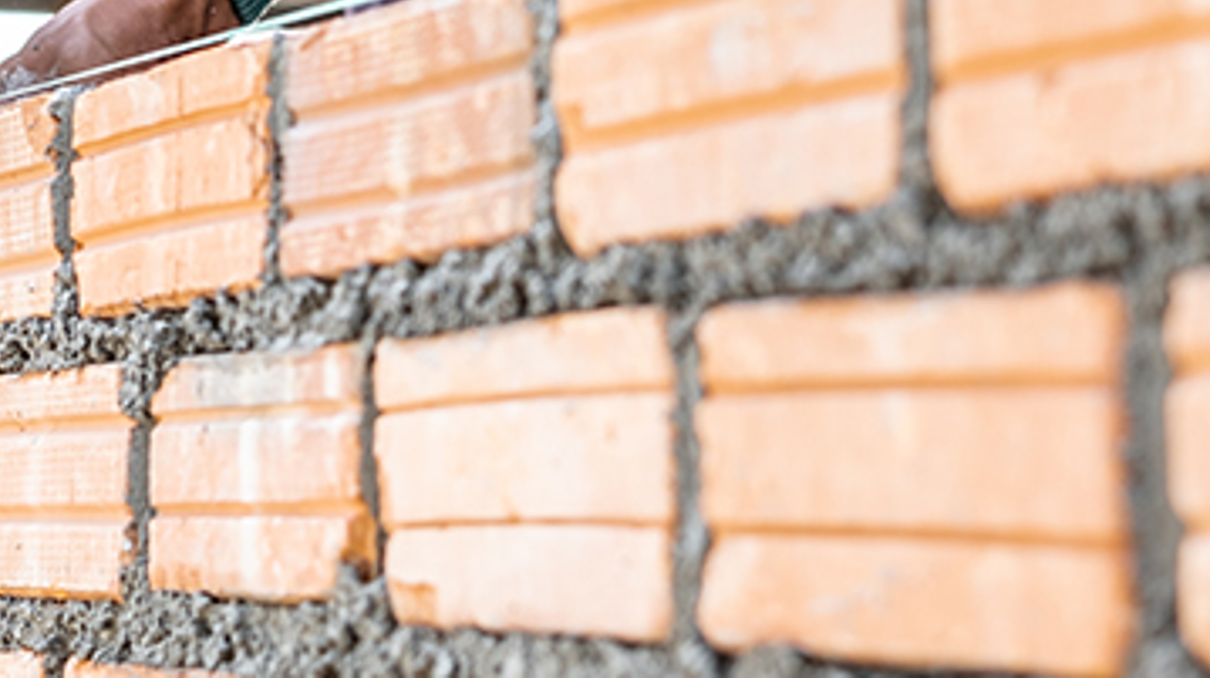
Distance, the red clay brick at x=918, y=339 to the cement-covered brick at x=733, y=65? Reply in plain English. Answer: It's about 83 mm.
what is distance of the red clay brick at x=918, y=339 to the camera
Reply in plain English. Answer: About 721 mm.
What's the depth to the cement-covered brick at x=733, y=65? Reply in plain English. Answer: Looks like 762 mm.
